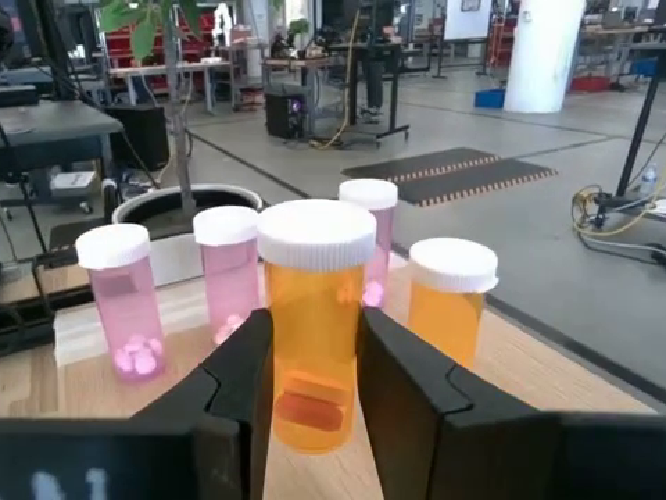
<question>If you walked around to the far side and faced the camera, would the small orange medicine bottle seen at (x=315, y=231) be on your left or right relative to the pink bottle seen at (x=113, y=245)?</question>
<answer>left</answer>
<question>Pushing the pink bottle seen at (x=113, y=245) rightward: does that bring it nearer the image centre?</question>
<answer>yes</answer>
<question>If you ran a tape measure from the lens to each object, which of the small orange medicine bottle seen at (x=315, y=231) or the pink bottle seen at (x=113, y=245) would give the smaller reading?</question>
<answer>the small orange medicine bottle</answer>
